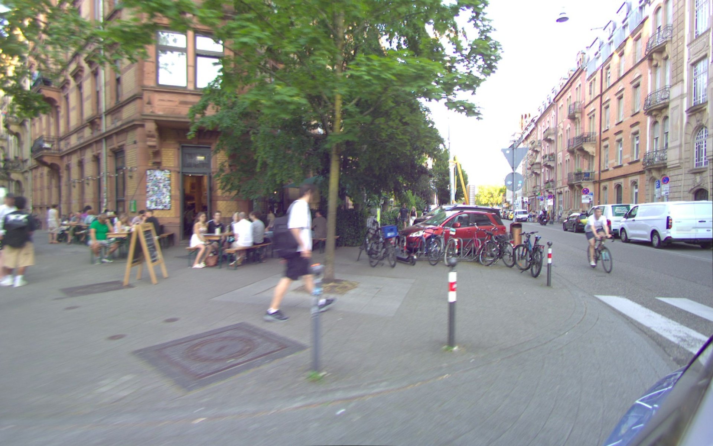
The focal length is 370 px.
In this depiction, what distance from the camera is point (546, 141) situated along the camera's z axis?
184 ft

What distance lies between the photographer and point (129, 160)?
1401 cm

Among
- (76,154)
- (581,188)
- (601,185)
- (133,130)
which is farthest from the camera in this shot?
(581,188)

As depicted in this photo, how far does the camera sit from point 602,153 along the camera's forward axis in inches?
1304

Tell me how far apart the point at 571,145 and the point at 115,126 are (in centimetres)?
4144

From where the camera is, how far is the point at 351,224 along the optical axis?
1402cm

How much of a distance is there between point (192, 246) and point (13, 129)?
3158 centimetres

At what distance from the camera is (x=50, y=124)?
23.2 meters

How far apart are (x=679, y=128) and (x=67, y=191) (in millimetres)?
35112

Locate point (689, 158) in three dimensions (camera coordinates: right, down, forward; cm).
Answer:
(1870, -320, 2039)

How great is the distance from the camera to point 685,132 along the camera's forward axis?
20.6 m

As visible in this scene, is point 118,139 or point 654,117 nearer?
point 118,139

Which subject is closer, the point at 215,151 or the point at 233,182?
the point at 233,182

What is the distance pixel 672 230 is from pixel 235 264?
1703 cm

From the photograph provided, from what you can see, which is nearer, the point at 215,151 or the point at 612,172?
the point at 215,151

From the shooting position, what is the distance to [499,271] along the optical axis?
9.20 meters

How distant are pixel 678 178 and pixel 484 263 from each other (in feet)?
62.2

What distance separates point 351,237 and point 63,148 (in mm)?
18196

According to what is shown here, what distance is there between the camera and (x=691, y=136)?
2035cm

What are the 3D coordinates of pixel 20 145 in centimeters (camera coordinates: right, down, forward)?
(-2768, -587, 3083)

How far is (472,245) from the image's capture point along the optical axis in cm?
1167

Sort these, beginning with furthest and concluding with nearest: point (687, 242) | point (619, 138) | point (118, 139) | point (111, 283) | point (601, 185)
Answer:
point (601, 185), point (619, 138), point (687, 242), point (118, 139), point (111, 283)

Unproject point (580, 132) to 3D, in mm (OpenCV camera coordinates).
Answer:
(24452, -8886, 39449)
